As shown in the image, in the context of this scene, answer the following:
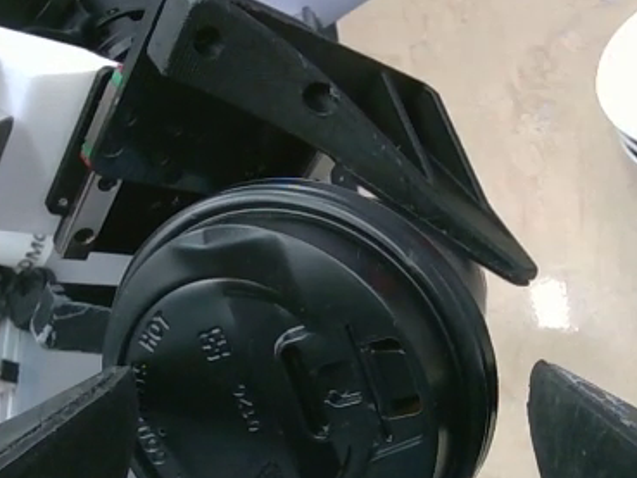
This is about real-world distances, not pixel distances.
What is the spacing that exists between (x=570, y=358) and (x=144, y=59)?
14.79 inches

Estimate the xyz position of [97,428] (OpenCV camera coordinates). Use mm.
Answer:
(-41, 35, 123)

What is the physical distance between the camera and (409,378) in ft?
0.410

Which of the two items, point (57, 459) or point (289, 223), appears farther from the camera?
point (289, 223)

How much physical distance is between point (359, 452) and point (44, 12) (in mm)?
185

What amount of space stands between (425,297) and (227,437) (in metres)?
0.051

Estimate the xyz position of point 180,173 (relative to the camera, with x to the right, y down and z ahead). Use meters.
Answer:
(-0.042, -0.020, 0.210)

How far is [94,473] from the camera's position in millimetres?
121

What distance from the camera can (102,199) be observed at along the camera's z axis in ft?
0.690

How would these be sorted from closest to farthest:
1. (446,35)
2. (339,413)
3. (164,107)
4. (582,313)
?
(339,413) → (164,107) → (582,313) → (446,35)

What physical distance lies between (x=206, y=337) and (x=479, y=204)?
108mm

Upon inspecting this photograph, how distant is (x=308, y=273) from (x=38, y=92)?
0.099m

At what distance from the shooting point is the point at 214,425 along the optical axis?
140 mm

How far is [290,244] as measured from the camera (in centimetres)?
13.0

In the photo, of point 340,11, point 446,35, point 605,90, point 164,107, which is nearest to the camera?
point 164,107

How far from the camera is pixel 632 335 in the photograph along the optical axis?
43.8cm

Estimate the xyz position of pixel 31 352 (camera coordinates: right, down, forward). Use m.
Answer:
(-0.375, 0.150, 0.885)

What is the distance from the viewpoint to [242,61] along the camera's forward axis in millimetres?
177

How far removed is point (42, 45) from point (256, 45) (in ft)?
0.196

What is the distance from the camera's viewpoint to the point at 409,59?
66.4 centimetres

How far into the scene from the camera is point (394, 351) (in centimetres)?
12.5

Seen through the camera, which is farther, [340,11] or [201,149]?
[340,11]

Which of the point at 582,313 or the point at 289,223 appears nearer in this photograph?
the point at 289,223
